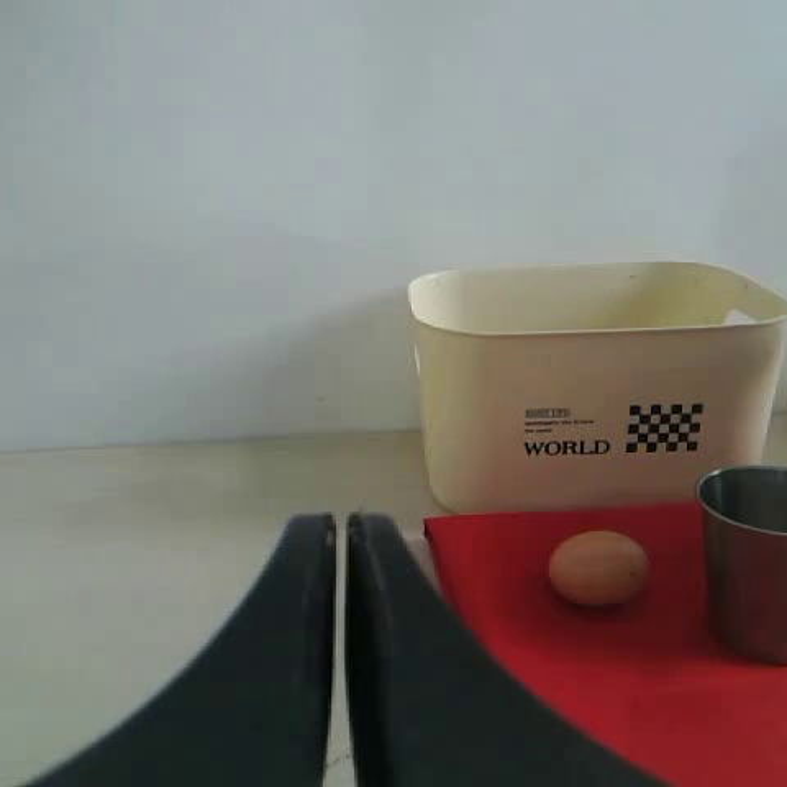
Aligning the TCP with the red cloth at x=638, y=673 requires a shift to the right.
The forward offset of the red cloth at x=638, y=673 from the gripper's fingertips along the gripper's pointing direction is 22 cm.
